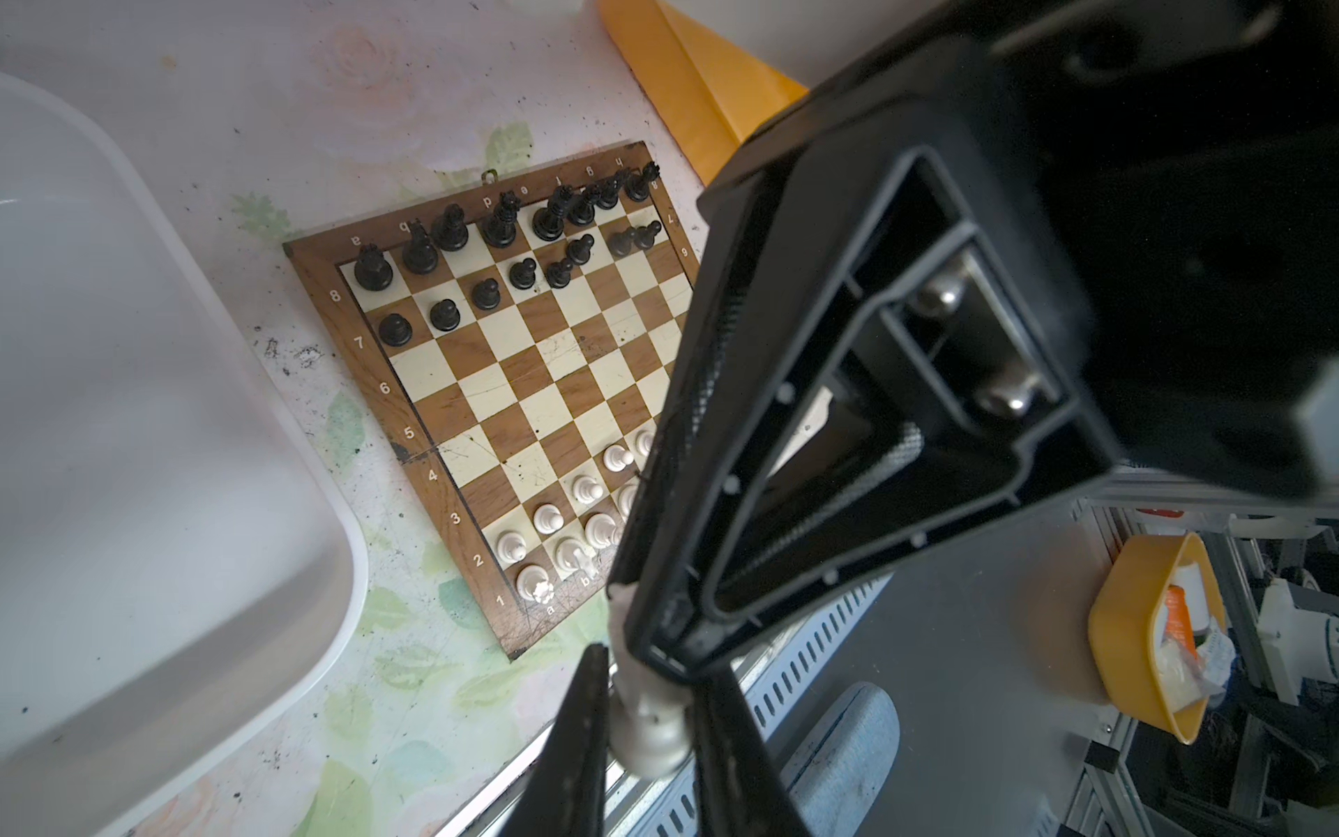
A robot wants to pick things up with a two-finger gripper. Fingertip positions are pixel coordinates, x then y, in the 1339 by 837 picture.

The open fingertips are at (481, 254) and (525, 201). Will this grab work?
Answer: Yes

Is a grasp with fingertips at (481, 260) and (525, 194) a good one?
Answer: Yes

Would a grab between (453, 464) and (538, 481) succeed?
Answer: No

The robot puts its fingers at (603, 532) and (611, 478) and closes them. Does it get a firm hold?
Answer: No

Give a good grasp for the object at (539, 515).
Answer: [[537, 551], [555, 486]]

